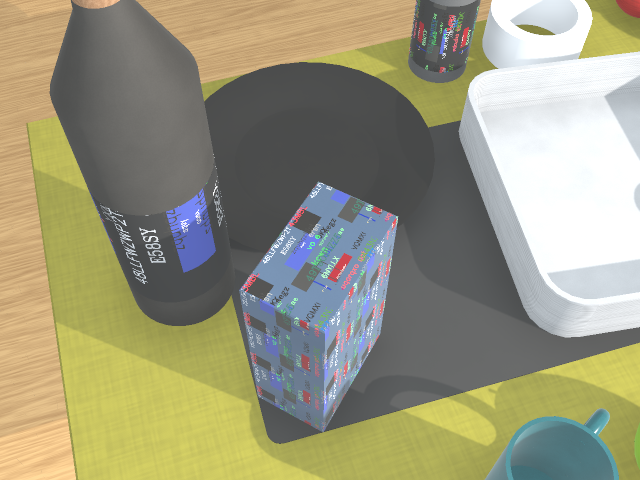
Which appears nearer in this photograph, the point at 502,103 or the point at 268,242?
the point at 268,242

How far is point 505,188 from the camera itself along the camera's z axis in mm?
613

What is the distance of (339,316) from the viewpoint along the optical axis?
0.429m

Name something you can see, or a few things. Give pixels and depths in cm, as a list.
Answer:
- plate [313, 142]: 70.9 cm

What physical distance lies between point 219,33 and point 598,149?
65.89 inches

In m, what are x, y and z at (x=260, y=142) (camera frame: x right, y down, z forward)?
(-0.058, -0.095, 0.709)

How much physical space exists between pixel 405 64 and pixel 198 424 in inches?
17.34

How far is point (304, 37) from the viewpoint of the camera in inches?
85.64

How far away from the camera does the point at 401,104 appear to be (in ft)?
2.366

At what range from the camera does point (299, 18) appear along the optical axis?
2225 mm

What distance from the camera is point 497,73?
2.275 feet

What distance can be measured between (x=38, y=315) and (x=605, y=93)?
4.371 ft

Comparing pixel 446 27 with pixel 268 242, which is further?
pixel 446 27

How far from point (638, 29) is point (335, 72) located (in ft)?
1.159

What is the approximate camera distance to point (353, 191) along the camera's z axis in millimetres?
675

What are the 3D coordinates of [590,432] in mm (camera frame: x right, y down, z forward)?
(169, 120, 453)

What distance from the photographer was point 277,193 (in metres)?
0.674

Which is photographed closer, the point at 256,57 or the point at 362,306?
the point at 362,306
